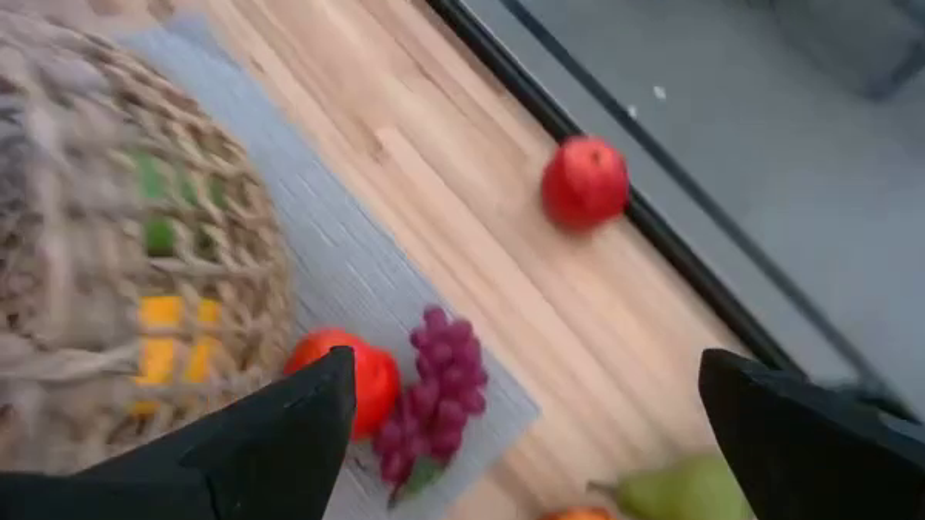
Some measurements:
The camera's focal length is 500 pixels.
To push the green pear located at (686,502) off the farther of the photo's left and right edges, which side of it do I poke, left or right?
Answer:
Right.
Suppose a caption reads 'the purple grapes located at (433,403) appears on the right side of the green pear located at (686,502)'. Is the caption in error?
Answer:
Yes.
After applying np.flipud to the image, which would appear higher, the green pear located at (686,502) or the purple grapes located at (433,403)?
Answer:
The green pear.
